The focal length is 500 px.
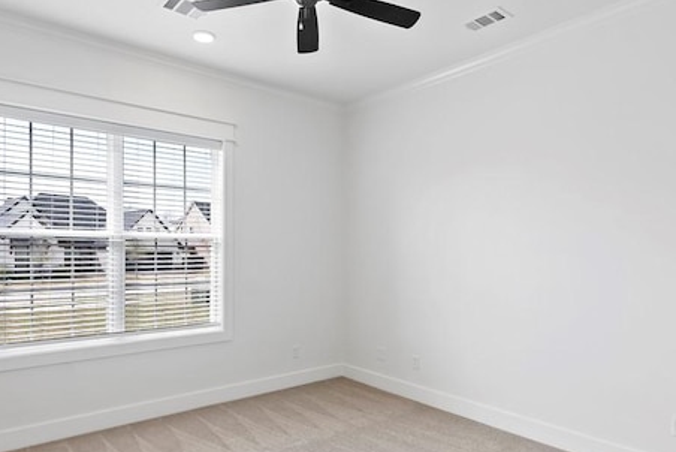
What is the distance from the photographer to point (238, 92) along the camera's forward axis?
14.1 feet

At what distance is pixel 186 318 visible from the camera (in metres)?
4.03

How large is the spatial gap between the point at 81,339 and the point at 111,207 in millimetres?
968

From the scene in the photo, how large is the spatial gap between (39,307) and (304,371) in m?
2.32

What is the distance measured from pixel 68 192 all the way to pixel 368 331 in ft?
9.30

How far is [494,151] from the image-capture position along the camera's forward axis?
12.4 ft

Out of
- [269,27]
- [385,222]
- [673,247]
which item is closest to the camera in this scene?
[673,247]

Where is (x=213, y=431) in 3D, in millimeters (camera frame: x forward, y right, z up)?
(3464, -885, -1454)

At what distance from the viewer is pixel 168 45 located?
3638 millimetres

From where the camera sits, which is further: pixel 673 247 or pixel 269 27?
pixel 269 27

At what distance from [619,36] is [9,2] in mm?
3681

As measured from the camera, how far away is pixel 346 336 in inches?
197

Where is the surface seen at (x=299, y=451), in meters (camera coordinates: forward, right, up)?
(3.17, -0.25, -1.45)

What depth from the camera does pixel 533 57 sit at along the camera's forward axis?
3524 mm

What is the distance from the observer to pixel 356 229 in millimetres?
4947

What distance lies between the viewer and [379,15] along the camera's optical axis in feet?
8.47

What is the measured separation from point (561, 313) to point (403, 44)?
215 centimetres

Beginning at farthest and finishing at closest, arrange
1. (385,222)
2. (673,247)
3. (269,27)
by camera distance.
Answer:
(385,222), (269,27), (673,247)

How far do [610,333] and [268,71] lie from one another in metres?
3.15

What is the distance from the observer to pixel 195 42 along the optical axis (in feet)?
11.8

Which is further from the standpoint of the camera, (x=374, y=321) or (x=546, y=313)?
(x=374, y=321)

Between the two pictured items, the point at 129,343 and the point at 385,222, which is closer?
the point at 129,343

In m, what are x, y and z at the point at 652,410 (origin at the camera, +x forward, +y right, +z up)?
(2.87, 1.80, -1.06)
